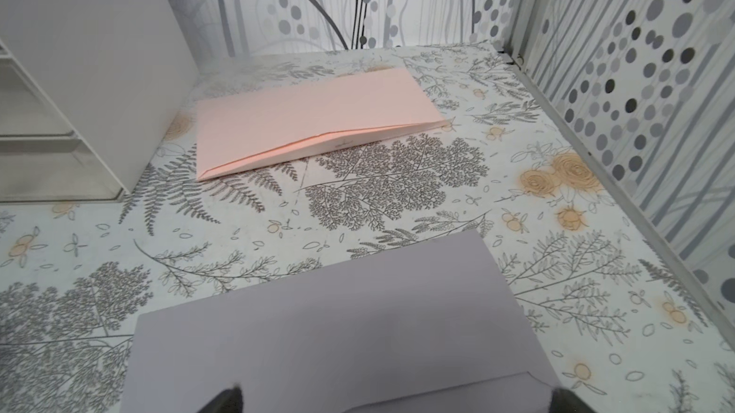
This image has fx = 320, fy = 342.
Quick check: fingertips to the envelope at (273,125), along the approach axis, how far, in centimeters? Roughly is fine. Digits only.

23

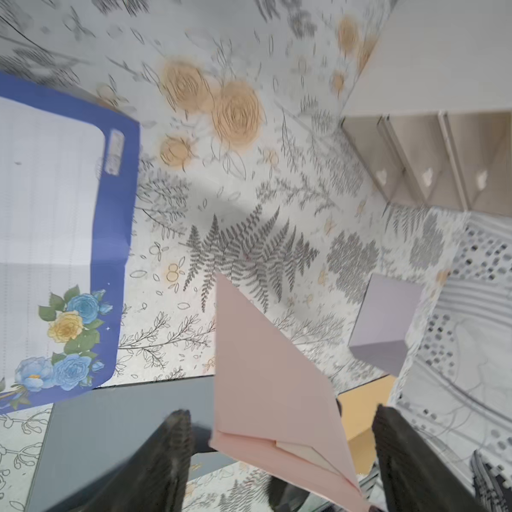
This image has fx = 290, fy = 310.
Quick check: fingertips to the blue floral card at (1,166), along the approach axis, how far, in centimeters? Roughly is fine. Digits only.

9

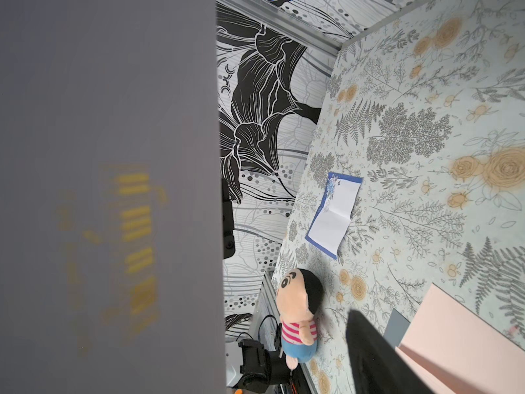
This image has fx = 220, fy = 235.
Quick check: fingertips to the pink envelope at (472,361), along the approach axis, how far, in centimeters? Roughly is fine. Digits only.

8

